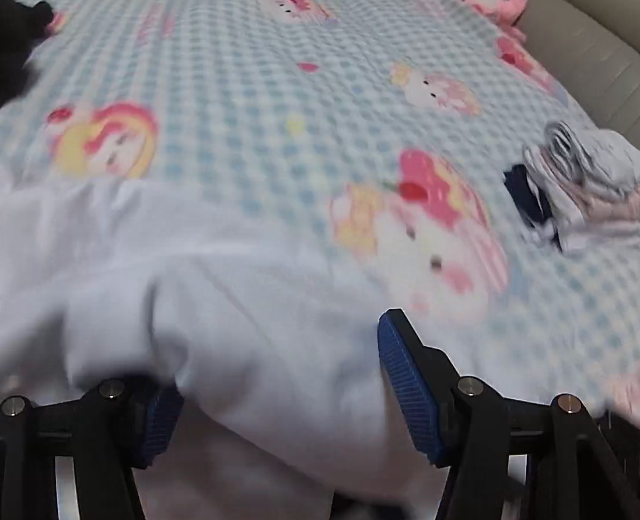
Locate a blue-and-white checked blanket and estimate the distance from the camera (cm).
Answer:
[238,69], 38.1 cm

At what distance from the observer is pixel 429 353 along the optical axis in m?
0.102

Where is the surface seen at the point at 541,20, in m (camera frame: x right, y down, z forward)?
(0.625, -0.615, 0.666)

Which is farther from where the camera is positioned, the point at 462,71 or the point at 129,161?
the point at 462,71

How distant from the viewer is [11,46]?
0.650 feet

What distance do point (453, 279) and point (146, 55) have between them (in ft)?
1.388

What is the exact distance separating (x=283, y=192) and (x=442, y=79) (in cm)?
43.7

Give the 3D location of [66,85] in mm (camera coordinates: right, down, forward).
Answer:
(-265, -178, 272)

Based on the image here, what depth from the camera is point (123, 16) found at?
404 millimetres

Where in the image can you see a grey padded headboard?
(616, 69)

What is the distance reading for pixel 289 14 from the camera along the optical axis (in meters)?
0.563

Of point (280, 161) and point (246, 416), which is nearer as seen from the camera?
point (246, 416)

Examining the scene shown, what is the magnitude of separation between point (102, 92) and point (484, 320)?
1.356 ft

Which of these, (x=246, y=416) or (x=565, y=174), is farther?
(x=565, y=174)

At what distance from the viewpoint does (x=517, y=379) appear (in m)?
0.230

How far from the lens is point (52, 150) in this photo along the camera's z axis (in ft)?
0.722

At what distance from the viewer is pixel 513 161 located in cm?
45.7

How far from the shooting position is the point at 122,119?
26.7cm

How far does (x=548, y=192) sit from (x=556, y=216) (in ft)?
0.111
